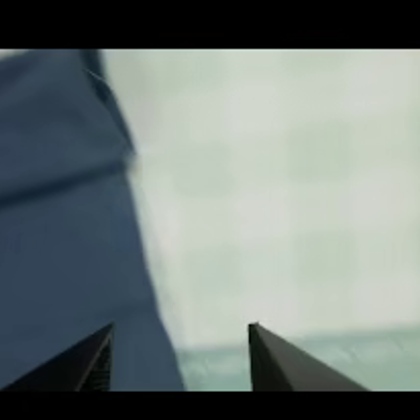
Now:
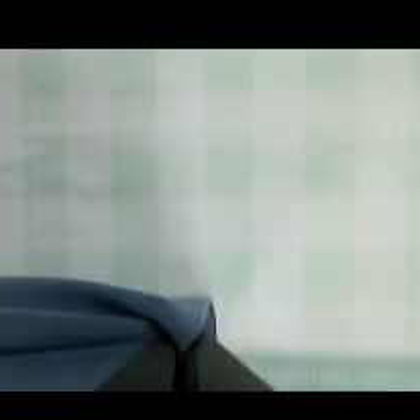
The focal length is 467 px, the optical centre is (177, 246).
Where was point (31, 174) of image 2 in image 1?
out of view
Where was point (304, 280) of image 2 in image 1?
[209, 290]
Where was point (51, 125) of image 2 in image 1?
out of view
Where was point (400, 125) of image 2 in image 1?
[288, 105]
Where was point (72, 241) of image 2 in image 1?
out of view
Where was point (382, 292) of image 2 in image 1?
[293, 293]
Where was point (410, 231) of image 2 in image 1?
[315, 222]
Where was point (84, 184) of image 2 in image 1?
out of view
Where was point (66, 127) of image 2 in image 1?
out of view
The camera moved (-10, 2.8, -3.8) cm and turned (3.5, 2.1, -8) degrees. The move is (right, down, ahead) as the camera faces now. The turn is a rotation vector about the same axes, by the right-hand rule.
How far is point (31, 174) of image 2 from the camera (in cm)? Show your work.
In image 1: out of view, so can't triangulate
Estimated depth ≈ 40.8 cm
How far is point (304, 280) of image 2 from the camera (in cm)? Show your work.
In image 1: (209, 290)
Lens distortion: small
With the camera's turn undone = (209, 290) rotated by (-3.5, -2.1, 8) degrees = (184, 322)
Disparity in x = 184 − 304 = -120 px
Pixels from centre = 184 − 177 = 7 px
Depth = (focal length × move right − pixels from centre × move ahead) / disparity = (467 × (-10) − 7 × (-3.8)) / (-120) = (-4670 − (-26.6)) / (-120) = -4643.4 / (-120) = 38.7 cm
